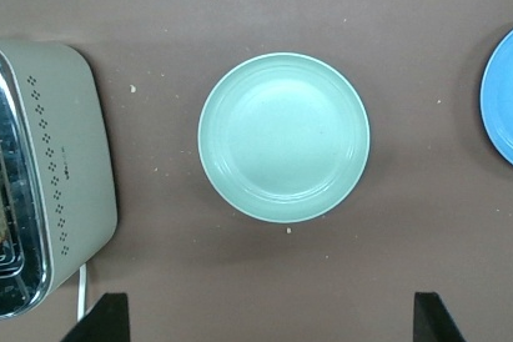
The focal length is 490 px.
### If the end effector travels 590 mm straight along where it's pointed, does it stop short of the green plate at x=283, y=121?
No

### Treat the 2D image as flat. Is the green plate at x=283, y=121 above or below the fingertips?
Above

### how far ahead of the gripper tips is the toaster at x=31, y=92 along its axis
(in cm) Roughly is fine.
Approx. 27 cm

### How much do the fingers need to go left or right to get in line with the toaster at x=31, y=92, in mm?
231 mm to the left

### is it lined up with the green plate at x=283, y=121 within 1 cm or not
No

